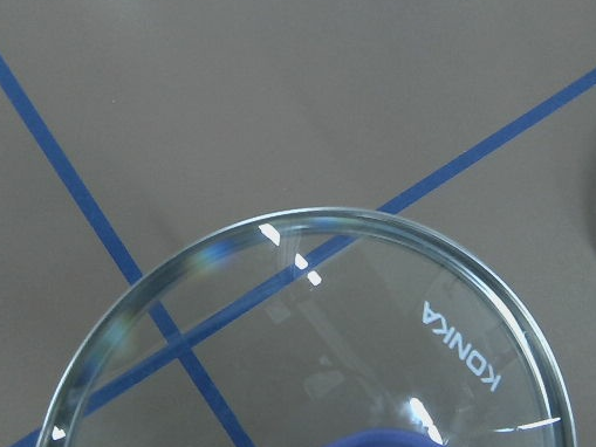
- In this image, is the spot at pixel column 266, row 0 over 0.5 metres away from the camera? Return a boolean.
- False
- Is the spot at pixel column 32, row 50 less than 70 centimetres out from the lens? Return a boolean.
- True
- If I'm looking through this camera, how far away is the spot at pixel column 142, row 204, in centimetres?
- I'd say 35.2 centimetres.
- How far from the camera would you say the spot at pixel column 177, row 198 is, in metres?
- 0.353 metres or so.
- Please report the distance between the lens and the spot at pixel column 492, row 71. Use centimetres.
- Looks like 37.4 centimetres.
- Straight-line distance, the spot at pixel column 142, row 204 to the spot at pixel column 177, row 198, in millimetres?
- It comes to 22 millimetres.
